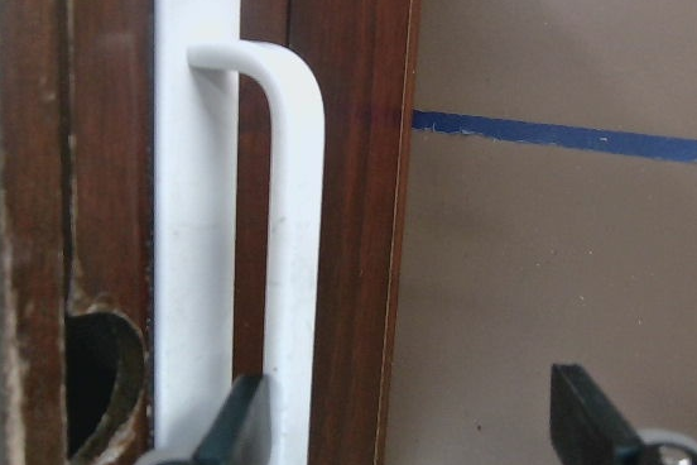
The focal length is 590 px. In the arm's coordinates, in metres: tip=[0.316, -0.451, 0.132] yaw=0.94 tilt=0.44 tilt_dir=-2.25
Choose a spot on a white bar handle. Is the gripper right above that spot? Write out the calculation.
White bar handle: at (296, 250)
Where the gripper would land: (509, 273)
Gap right in the image ≈ -0.013 m
Gap up in the image ≈ 0.044 m
Image right, in the arm's axes = (cos(yaw), sin(yaw)) = (cos(0.94), sin(0.94)) = (0.590, 0.808)
Image up, in the arm's axes = (-sin(yaw), cos(yaw)) = (-0.808, 0.590)
Move = gap right × image right + gap up × image up = -0.013 × (0.590, 0.808) + 0.044 × (-0.808, 0.590) = (-0.043, 0.015) m
Target = tip + move = (0.316, -0.451) + (-0.043, 0.015) = (0.273, -0.436) m
Length of the move = √((-0.043)² + 0.015²) = 0.046 m
Lined up (within 0.02 m)? 0.046 ≥ 0.02, so no
